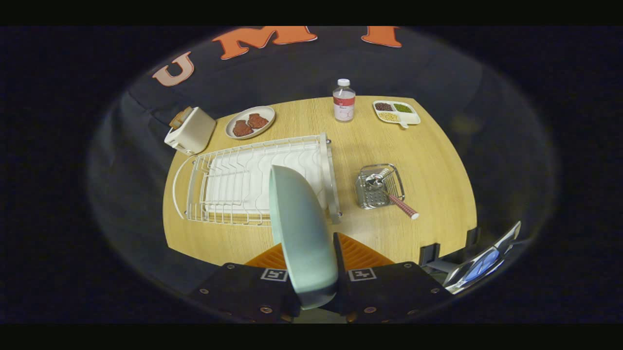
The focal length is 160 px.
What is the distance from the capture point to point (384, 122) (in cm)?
45.0

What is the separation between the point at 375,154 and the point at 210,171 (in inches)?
21.05

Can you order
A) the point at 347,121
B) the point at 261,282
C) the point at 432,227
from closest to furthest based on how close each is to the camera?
the point at 261,282 < the point at 432,227 < the point at 347,121

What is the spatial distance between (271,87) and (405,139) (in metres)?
0.539

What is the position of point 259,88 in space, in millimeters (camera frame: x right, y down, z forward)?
(-229, -428, 509)

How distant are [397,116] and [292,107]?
374 millimetres

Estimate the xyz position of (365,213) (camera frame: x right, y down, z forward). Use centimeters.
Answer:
(12.2, 9.2, 38.0)

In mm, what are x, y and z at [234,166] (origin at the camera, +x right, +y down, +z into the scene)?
(-255, -51, 448)

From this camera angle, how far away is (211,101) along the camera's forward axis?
0.520 metres

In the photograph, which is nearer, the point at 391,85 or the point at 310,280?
the point at 310,280

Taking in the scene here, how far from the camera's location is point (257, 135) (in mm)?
505

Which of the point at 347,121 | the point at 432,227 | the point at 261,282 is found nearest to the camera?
the point at 261,282

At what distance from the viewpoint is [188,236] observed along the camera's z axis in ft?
1.289

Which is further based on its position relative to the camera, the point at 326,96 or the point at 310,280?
the point at 326,96

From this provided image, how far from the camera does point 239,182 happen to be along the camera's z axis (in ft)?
1.441

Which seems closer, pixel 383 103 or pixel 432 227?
pixel 432 227

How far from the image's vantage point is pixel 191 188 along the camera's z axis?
0.387 metres

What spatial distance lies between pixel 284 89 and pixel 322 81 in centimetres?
15.2

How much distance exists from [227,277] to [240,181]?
0.424 meters

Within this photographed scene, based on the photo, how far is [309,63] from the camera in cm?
41.4

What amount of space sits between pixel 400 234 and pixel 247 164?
48.8cm

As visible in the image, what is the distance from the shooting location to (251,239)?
1.235 feet

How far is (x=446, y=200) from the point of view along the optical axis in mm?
345
